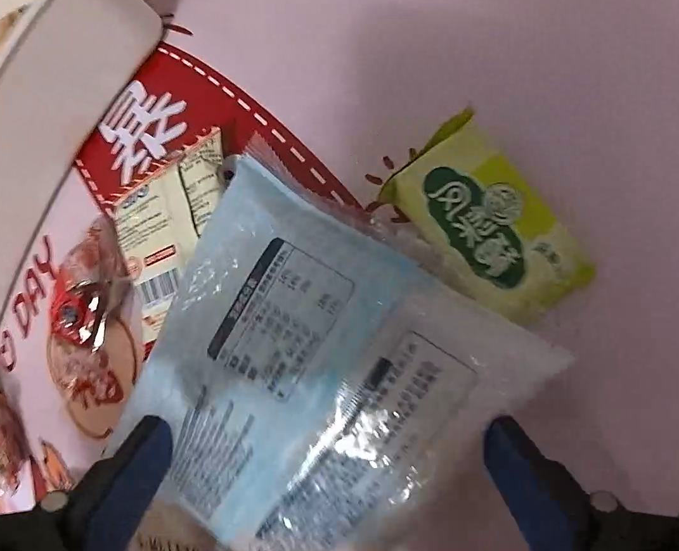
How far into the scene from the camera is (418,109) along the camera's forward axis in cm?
14.2

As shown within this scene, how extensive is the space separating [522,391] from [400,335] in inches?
1.64

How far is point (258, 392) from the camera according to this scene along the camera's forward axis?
115 mm

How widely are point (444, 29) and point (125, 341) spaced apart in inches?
8.32

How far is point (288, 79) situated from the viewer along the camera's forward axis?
0.157 m

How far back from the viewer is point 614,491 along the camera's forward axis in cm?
11.0

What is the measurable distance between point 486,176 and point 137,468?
0.447 feet

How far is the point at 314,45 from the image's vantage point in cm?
15.6

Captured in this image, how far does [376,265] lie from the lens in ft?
0.364

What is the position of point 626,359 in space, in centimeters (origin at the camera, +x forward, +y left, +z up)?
(11.5, -11.0, -2.9)

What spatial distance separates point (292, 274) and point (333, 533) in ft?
0.292

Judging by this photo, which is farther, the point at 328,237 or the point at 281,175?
the point at 281,175

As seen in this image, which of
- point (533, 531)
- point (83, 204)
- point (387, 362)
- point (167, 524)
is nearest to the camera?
point (533, 531)

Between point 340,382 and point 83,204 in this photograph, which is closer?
point 340,382

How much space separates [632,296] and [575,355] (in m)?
0.033

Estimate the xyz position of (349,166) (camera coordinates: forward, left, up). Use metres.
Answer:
(0.148, -0.004, 0.043)

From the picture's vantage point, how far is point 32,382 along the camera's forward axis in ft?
0.648

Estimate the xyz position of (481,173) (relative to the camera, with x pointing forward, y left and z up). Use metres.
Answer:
(0.123, -0.048, 0.035)

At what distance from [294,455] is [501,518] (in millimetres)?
90

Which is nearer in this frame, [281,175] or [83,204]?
[281,175]

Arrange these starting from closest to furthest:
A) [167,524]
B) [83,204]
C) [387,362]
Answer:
[387,362]
[167,524]
[83,204]

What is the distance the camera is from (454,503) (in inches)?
5.04

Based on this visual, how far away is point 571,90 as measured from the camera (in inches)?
4.95
